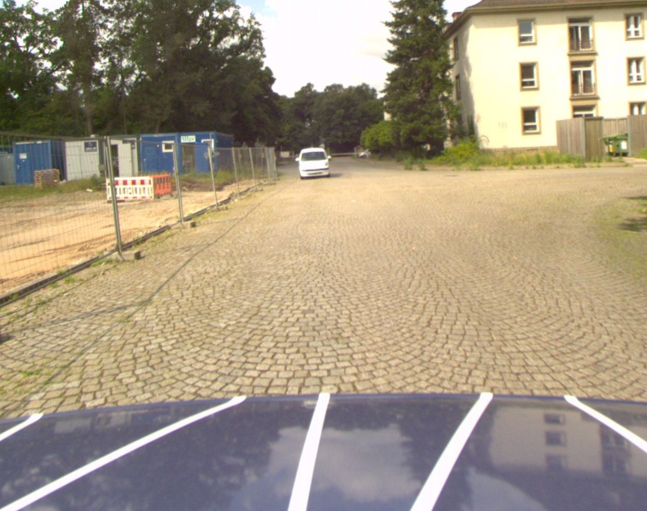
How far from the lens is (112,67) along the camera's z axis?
49.1 m

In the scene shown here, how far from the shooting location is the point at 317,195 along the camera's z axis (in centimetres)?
1799

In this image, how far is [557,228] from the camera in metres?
9.29

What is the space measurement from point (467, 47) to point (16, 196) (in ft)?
111

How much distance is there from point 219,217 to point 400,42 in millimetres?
27804

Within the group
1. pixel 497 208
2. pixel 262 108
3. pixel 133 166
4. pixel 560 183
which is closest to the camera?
pixel 497 208

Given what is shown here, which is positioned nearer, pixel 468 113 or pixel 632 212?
pixel 632 212

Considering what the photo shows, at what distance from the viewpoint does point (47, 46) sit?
199 ft

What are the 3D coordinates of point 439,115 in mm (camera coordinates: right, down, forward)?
(9648, -11477, 37977)

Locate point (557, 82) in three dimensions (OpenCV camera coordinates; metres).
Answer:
(18.42, -13.42, 35.58)

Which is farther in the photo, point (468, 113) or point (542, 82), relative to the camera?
point (468, 113)

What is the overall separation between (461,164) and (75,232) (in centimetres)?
2579

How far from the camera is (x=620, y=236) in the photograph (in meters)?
8.44

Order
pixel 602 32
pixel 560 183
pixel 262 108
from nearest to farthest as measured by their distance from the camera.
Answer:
pixel 560 183
pixel 602 32
pixel 262 108

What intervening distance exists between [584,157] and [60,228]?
82.1 feet

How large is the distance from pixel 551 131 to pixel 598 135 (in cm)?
989

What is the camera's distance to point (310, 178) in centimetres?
2839

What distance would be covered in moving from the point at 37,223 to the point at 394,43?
3231 centimetres

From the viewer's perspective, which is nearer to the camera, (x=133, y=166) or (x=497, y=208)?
(x=497, y=208)

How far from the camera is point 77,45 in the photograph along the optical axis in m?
48.5

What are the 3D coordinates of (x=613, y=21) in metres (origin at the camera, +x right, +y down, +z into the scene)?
(22.73, -18.06, 34.42)

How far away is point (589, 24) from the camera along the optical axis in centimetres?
3467

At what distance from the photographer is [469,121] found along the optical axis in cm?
3911
